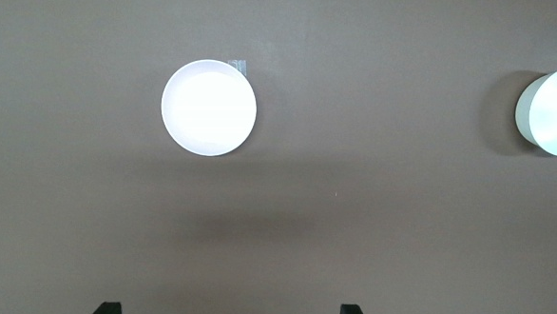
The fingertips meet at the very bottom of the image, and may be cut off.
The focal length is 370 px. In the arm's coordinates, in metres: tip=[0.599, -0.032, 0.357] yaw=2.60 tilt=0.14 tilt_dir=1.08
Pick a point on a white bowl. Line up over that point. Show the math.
White bowl: at (209, 106)
Going straight down, the gripper lands at: (246, 157)
Offset right in the picture: about -0.048 m
Offset up in the picture: about 0.072 m
Picture right, in the arm's axes = (cos(yaw), sin(yaw)) = (cos(2.60), sin(2.60)) = (-0.857, 0.516)
Picture up, in the arm's axes = (-sin(yaw), cos(yaw)) = (-0.516, -0.857)
Move = offset right * picture right + offset up * picture up = -0.048 * (-0.857, 0.516) + 0.072 * (-0.516, -0.857) = (0.004, -0.086) m
New position = tip + move = (0.599, -0.032) + (0.004, -0.086) = (0.603, -0.118) m
Distance to move = sqrt(0.004^2 + (-0.086)^2) = 0.086 m
Already lined up (within 0.02 m)? 0.086 >= 0.02, so no
